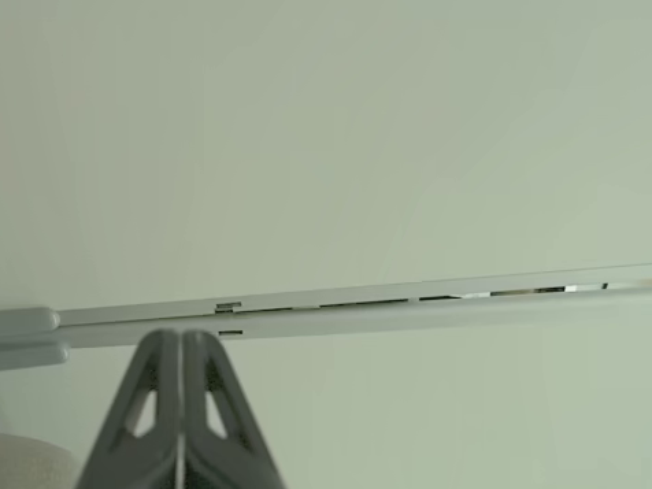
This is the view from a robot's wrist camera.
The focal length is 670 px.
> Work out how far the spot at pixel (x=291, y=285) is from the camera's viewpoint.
91.6 centimetres
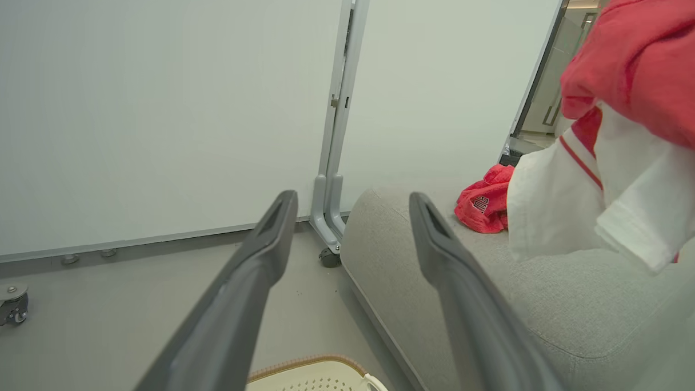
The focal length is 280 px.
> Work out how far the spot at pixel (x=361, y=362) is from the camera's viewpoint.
62.8 centimetres
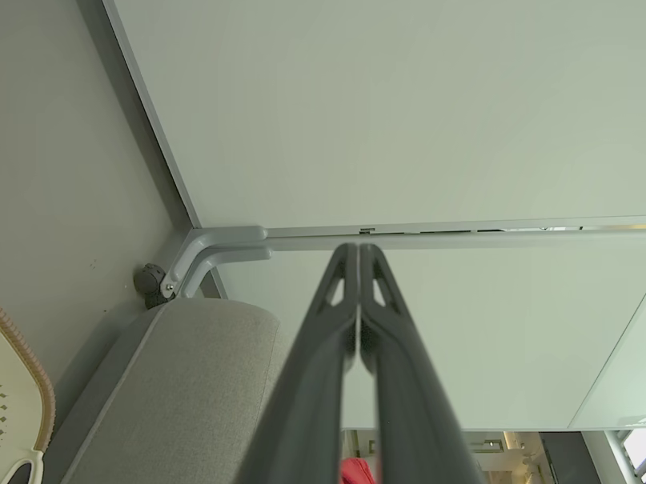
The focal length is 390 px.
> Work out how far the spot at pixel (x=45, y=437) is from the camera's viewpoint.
42.9 centimetres
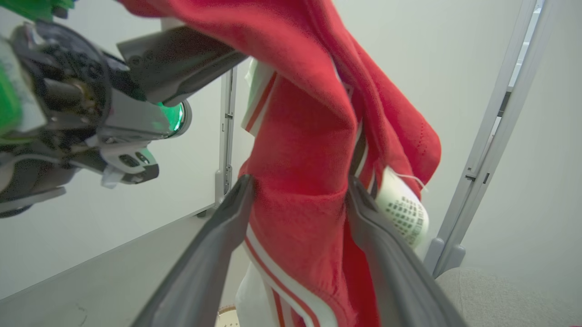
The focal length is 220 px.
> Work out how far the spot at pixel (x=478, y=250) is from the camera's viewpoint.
69.7 centimetres
